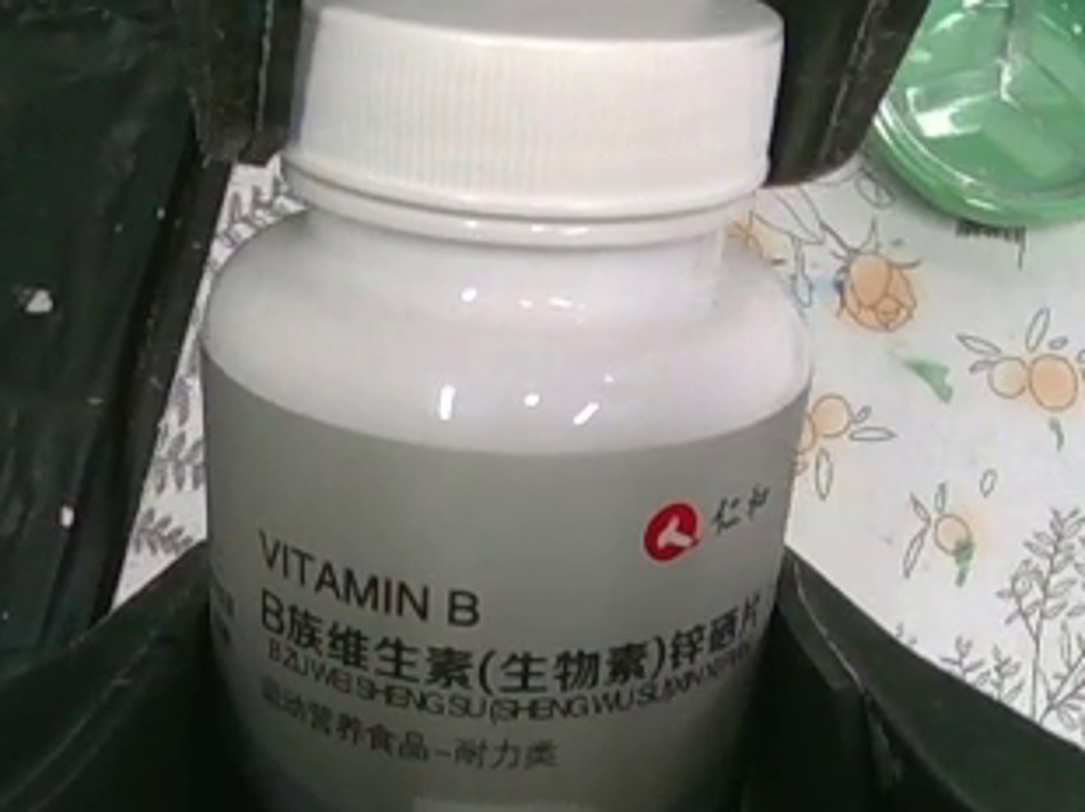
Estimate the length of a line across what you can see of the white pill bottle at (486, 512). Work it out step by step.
Physical size ≈ 4.5 cm
Endpoints: (211, 512), (785, 512)
Size in pixels = 785 − 211 = 574 px
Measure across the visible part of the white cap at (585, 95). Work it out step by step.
Physical size ≈ 3.4 cm
Endpoints: (303, 60), (772, 119)
Size in pixels = √((772 − 303)² + (119 − 60)²) = 473 px
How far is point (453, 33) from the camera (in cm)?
9.0
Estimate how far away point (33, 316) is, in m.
0.323
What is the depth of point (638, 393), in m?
0.096
